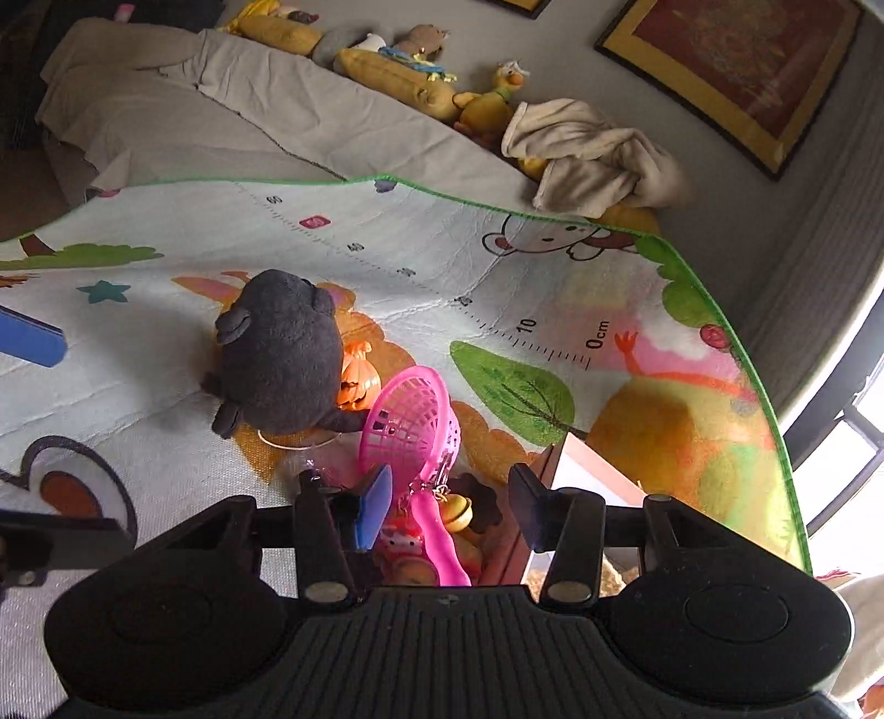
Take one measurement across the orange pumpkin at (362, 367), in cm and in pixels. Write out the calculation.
Actual size ≈ 4.6 cm
Edge pixels: (356, 411), (366, 342)
Size in pixels = √((366 − 356)² + (411 − 342)²) = 70 px
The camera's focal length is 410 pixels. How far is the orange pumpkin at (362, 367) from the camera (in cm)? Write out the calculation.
Depth = focal length × actual size ÷ size in pixels = 410 × 4.6 ÷ 70 = 26.9 cm
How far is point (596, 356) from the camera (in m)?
0.479
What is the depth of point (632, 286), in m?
0.513
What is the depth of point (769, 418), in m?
0.349
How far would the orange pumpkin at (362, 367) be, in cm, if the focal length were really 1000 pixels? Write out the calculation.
Depth = focal length × actual size ÷ size in pixels = 1000 × 4.6 ÷ 70 = 65.7 cm
